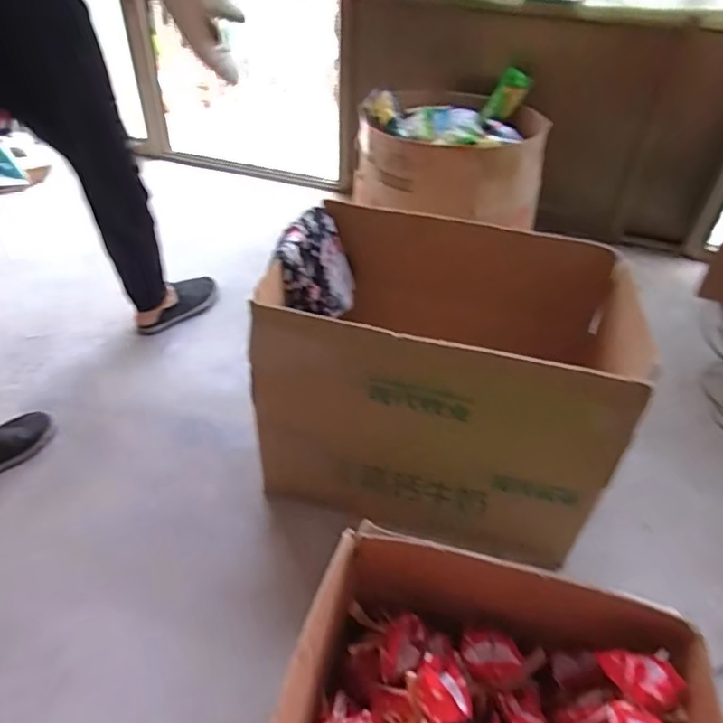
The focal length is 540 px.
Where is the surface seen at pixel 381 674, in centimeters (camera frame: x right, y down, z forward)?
(2.4, 36.9, 63.3)

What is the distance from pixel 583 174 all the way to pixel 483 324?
91.6 centimetres

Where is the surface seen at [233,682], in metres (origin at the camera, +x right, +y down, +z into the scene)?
(-0.184, 0.462, 0.773)

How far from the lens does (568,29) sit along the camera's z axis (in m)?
1.463

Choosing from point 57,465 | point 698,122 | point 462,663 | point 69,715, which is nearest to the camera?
point 462,663

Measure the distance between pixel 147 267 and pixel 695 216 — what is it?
1.582m

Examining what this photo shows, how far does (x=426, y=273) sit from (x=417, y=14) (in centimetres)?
104.3

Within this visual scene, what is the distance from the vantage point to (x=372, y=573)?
0.636 metres

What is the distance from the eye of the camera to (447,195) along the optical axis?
4.360 feet

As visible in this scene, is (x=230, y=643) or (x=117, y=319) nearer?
(x=230, y=643)

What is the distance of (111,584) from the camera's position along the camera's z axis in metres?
0.888

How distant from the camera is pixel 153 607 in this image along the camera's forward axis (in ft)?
2.818

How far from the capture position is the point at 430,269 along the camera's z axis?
1.016 meters

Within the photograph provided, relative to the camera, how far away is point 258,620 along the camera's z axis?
836 mm

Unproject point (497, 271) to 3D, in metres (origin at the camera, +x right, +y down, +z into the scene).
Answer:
(0.252, -0.167, 0.997)

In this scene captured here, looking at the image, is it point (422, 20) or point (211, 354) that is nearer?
point (211, 354)

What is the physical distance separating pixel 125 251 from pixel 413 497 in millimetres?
899

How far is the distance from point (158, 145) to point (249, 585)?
1865mm

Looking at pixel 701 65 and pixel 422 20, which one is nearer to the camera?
pixel 701 65

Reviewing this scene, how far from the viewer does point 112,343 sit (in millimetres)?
1297

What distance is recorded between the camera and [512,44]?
1575 mm

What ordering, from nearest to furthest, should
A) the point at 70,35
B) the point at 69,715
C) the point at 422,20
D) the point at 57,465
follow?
the point at 69,715, the point at 70,35, the point at 57,465, the point at 422,20

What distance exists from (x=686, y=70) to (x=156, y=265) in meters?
1.466
